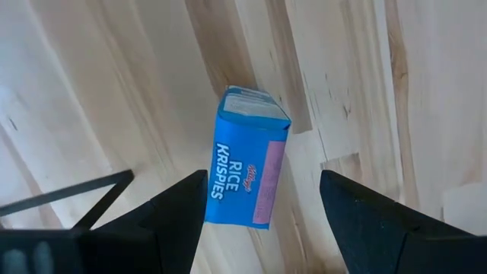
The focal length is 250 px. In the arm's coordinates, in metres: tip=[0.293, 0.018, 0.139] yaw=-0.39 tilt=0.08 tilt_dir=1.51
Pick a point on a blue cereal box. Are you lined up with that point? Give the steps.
Blue cereal box: at (253, 125)
Spot straight below the gripper: (265, 161)
Error right in the image ≈ -0.006 m
Error up in the image ≈ 0.020 m
Image right, in the arm's axes = (cos(yaw), sin(yaw)) = (cos(-0.39), sin(-0.39)) = (0.925, -0.380)
Image up, in the arm's axes = (-sin(yaw), cos(yaw)) = (0.380, 0.925)
Move = error right × image right + error up × image up = -0.006 × (0.925, -0.380) + 0.020 × (0.380, 0.925) = (0.002, 0.021) m
Goal = tip + move = (0.293, 0.018) + (0.002, 0.021) = (0.295, 0.039) m
Length of the move = √(0.002² + 0.021²) = 0.021 m
Lined up (within 0.02 m)? 0.021 ≥ 0.02, so no
